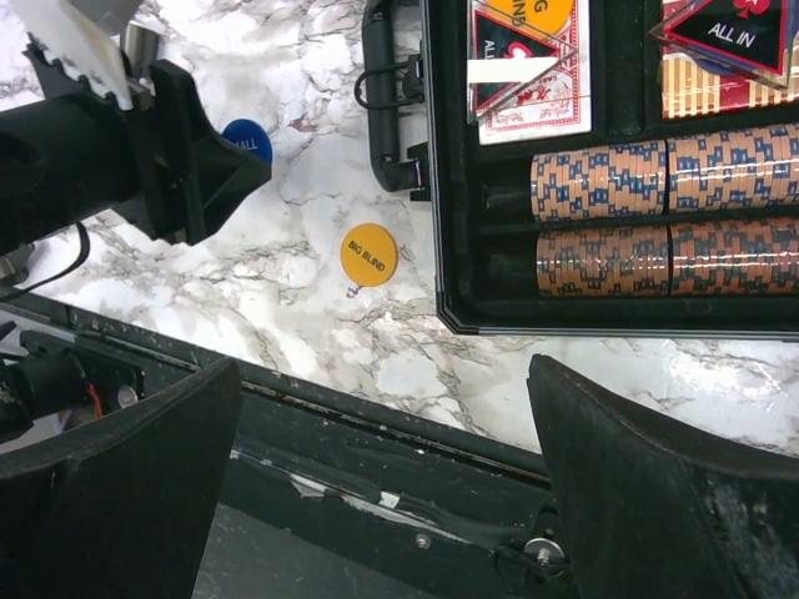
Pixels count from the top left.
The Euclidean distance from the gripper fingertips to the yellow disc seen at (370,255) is 9.1 inches.
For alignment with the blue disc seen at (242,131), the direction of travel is left.
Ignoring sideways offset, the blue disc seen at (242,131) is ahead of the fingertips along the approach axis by 9.2 inches.
